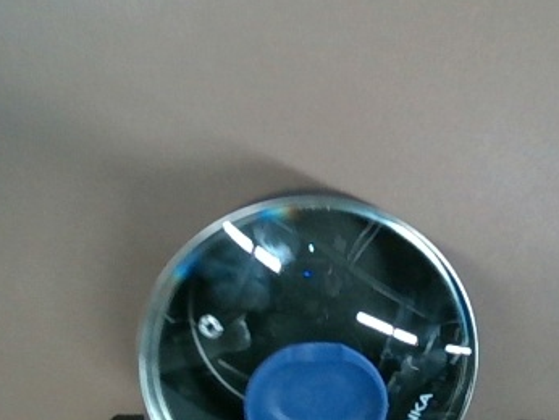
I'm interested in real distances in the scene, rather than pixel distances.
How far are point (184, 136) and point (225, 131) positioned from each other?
0.078ft

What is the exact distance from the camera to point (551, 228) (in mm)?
382

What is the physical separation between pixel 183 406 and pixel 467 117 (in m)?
0.23

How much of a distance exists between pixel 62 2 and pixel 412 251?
24.3cm

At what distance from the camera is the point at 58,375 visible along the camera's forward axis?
411mm

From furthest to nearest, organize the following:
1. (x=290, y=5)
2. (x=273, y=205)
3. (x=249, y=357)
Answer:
1. (x=290, y=5)
2. (x=249, y=357)
3. (x=273, y=205)

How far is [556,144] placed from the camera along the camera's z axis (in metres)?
0.37

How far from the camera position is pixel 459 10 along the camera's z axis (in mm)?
366

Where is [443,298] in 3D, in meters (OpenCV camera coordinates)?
(0.091, 0.049, 0.336)

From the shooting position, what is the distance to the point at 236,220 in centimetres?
30.9

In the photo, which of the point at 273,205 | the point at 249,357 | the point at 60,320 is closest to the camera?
the point at 273,205

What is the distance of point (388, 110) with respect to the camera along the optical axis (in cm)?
37.6

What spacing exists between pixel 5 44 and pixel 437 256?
0.889 feet

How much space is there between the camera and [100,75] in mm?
381

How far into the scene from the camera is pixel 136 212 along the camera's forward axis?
0.39 m

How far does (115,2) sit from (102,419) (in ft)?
0.84

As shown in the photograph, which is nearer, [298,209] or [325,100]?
[298,209]

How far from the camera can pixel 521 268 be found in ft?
1.27

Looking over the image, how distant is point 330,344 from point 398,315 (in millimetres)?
98

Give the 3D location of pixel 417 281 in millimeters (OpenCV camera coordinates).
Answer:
(77, 40, 343)

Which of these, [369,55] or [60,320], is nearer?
[369,55]

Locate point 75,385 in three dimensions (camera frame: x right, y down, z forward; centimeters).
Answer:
(-12.6, 11.0, 41.1)

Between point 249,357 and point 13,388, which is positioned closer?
point 249,357
